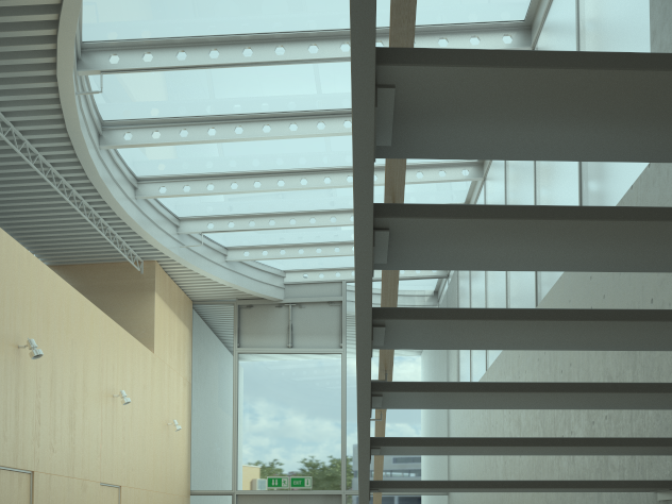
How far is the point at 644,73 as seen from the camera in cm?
203

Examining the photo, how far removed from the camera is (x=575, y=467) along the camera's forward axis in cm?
628

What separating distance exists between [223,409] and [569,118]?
14891mm

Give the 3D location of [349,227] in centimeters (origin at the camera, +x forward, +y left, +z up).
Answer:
(1477, -22, 36)

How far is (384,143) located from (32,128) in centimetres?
773

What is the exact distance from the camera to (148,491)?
13.0 meters

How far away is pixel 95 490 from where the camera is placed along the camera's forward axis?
10.5 metres

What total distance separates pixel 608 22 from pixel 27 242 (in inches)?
366

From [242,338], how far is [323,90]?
774cm

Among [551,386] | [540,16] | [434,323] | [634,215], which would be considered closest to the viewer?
[634,215]

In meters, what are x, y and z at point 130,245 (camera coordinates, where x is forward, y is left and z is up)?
(13.43, 2.90, 0.04)

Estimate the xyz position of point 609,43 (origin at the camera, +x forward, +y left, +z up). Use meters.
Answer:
(6.15, -1.76, 1.31)

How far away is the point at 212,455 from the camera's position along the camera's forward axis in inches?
642

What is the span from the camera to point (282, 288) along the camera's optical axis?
17145 mm

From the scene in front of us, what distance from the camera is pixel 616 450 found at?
383cm

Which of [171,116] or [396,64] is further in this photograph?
[171,116]

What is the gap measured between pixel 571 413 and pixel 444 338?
3.74m

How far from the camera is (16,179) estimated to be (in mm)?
10731

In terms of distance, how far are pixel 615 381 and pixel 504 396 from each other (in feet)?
7.62

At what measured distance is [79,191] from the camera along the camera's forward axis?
37.0 feet

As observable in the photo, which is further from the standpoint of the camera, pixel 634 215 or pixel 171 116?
pixel 171 116

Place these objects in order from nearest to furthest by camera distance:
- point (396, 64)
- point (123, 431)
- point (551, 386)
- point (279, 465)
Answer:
point (396, 64)
point (551, 386)
point (123, 431)
point (279, 465)
